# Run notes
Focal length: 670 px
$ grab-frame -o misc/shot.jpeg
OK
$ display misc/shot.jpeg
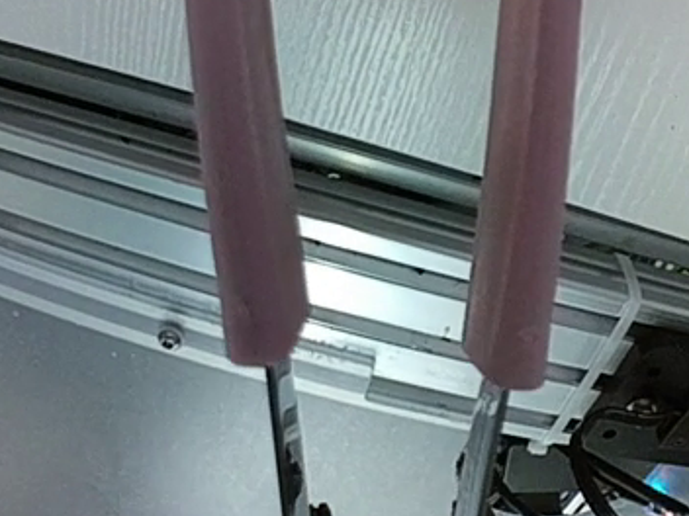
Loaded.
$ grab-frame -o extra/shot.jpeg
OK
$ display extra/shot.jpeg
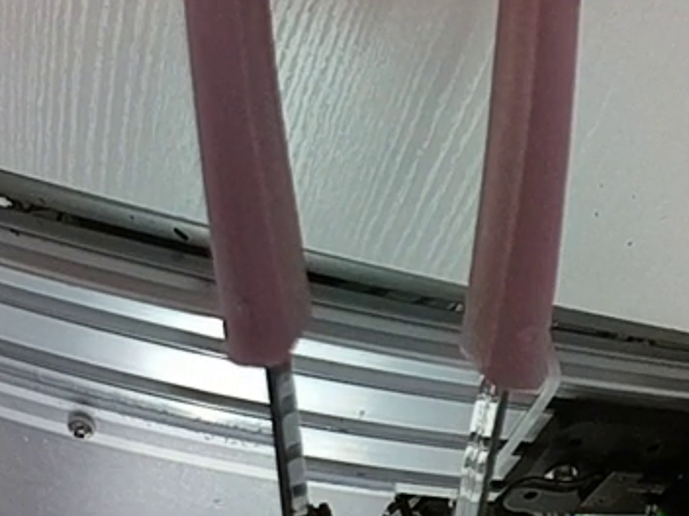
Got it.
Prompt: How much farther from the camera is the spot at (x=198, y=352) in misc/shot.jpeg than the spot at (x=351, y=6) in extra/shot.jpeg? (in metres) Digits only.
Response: 0.111

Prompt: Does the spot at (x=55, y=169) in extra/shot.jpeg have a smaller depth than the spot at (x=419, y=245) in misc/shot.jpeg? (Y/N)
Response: Y

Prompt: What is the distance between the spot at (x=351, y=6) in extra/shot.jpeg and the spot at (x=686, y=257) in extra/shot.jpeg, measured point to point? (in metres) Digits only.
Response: 0.148

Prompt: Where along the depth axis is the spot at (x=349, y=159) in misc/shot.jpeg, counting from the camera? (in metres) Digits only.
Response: 0.235

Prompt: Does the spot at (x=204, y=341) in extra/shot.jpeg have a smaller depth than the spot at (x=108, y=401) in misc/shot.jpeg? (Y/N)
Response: Y

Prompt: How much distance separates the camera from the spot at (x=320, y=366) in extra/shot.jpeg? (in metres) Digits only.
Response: 0.236

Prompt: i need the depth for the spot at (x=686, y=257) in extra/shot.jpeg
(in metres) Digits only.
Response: 0.220

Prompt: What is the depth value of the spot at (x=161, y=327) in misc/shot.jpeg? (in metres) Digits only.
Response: 0.272

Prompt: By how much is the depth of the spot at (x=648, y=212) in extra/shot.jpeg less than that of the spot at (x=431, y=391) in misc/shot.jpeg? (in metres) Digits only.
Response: 0.070

